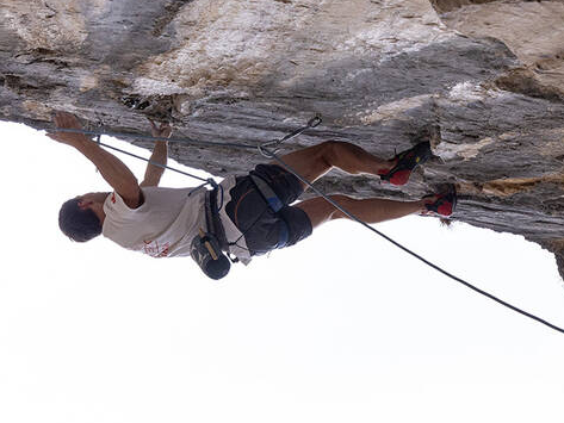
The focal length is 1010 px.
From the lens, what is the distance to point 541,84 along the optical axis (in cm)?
300

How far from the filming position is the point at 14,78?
3.91 metres

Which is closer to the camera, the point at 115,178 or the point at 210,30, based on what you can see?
the point at 210,30

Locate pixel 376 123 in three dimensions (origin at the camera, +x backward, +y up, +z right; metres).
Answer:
(-3.95, 0.35, 0.37)

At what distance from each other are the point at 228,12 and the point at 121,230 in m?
2.51

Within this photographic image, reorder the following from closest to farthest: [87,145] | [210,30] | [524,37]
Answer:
[524,37], [210,30], [87,145]

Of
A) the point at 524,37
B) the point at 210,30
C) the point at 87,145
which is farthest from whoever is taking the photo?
the point at 87,145

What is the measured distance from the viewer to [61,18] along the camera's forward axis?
3.14m

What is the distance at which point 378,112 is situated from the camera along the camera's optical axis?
3.80 metres

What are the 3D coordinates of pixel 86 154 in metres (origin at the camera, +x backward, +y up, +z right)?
(-4.70, 0.27, -0.92)

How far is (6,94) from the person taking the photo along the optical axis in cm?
416

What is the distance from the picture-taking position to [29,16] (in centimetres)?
313

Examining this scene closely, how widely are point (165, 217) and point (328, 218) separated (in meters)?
0.88

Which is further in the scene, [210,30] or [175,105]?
[175,105]

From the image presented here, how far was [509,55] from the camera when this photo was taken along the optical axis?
9.84 feet

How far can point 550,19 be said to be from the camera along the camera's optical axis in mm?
2308

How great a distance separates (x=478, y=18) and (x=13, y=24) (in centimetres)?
163

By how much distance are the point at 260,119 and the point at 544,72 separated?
1.55m

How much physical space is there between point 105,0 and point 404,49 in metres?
0.91

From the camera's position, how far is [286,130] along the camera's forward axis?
13.7ft

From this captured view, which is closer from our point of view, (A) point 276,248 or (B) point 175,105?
(B) point 175,105

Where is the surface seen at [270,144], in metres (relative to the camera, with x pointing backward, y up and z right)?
(-4.45, 0.30, -0.05)

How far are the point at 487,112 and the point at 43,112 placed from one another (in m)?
1.98
